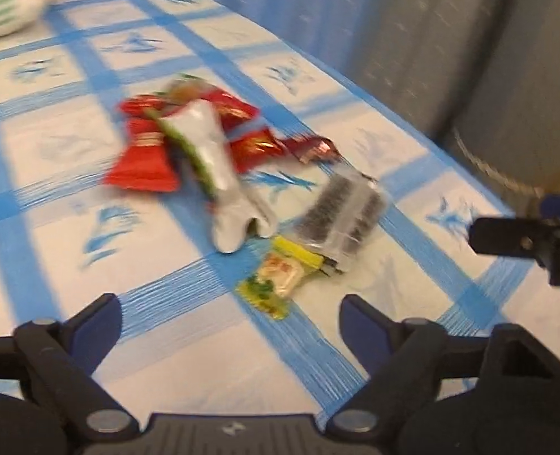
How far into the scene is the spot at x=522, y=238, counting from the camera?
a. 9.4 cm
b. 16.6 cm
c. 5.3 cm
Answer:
b.
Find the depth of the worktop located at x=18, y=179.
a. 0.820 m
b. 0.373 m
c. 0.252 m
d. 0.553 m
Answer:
c.
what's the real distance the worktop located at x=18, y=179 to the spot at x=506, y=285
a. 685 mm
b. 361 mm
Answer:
b.
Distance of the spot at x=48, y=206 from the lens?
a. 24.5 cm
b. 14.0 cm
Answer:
a.
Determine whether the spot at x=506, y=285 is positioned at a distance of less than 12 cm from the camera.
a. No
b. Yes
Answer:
a.
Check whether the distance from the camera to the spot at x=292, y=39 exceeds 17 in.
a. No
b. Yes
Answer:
b.
